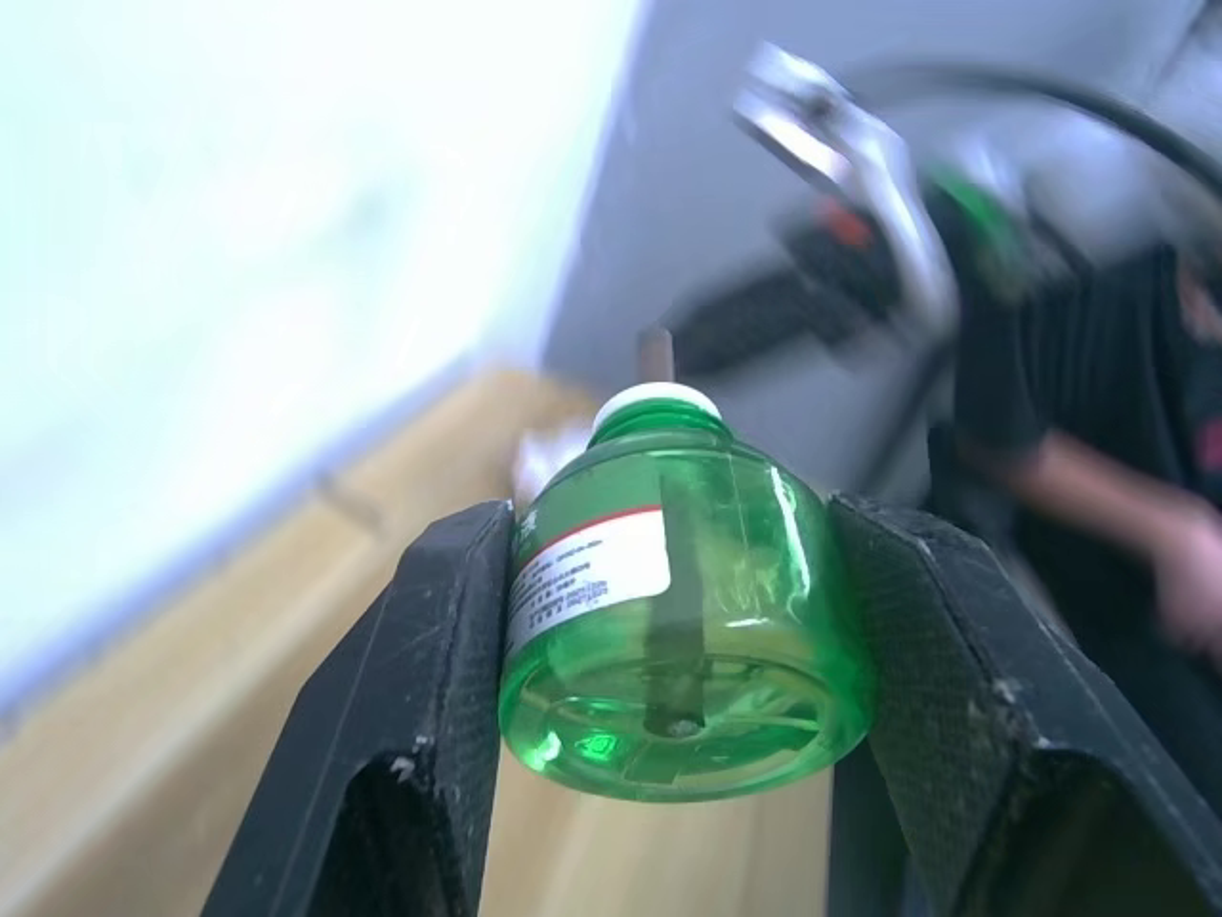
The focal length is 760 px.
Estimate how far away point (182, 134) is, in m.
0.252
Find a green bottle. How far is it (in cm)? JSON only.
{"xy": [684, 660], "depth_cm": 7.2}
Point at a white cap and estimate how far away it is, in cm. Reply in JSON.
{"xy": [652, 390], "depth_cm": 11.2}
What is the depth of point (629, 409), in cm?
10.8
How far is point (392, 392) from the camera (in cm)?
48.9
